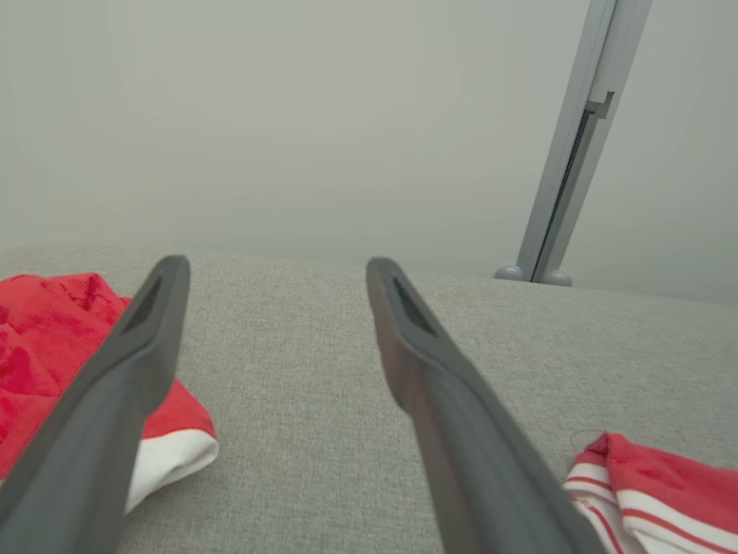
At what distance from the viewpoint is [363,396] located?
0.27 meters

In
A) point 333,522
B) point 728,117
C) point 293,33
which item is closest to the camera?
point 333,522

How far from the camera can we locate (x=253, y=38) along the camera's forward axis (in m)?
0.58

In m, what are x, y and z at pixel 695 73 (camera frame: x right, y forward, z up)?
(0.401, 0.610, 0.252)

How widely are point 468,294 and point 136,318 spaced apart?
0.35 metres

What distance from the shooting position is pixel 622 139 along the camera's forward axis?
2.134 feet

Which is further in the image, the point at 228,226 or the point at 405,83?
the point at 228,226

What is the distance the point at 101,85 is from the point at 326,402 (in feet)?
1.98

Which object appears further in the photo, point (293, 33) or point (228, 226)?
point (228, 226)

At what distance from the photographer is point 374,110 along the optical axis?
2.059 ft

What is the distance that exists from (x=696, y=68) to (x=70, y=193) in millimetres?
896

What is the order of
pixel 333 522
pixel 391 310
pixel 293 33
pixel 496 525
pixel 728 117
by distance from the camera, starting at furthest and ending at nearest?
pixel 728 117, pixel 293 33, pixel 333 522, pixel 391 310, pixel 496 525

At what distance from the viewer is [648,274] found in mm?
748

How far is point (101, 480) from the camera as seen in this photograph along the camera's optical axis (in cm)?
6.0

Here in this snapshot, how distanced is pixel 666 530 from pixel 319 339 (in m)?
0.19

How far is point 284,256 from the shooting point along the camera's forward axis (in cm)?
73.2

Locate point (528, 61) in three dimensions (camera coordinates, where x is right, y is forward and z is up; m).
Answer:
(0.201, 0.601, 0.272)

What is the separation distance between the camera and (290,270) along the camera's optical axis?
1.337 feet

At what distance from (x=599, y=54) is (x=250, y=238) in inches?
21.14

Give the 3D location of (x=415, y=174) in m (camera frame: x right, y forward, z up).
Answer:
(0.066, 0.671, 0.146)

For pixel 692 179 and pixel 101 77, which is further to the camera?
pixel 692 179

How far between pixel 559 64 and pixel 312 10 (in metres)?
0.32

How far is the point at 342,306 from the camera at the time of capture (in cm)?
35.9
